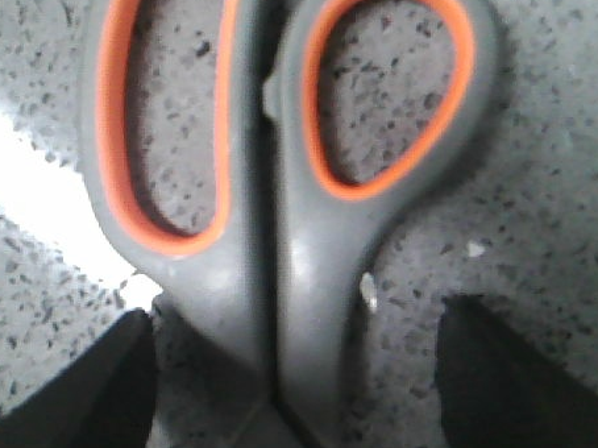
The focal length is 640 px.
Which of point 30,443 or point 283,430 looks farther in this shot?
point 283,430

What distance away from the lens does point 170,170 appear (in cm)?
13.0

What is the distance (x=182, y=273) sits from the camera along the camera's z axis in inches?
4.74

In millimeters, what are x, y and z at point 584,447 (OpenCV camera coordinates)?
(31, 24, 71)

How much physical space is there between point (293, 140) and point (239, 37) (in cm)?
2.2

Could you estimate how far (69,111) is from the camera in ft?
0.430

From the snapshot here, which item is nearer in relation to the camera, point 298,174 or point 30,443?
point 30,443

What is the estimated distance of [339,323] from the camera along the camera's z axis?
12.1 centimetres

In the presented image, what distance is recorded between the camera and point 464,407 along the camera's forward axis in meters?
0.107

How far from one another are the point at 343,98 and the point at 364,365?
0.176 ft

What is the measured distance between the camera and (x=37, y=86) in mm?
131

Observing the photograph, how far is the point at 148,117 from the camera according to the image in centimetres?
13.0

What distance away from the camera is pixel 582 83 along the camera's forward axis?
0.127 meters

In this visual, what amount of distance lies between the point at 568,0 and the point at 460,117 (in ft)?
0.119

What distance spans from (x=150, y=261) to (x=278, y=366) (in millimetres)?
31

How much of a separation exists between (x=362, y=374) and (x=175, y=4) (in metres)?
0.083

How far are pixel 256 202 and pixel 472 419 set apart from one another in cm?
5.2

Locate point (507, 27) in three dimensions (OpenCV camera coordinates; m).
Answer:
(0.042, -0.039, 0.127)

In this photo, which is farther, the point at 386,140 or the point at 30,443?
the point at 386,140

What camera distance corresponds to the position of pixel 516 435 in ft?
0.280

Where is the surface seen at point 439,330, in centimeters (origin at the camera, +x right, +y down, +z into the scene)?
(2.6, 2.0, 12.2)
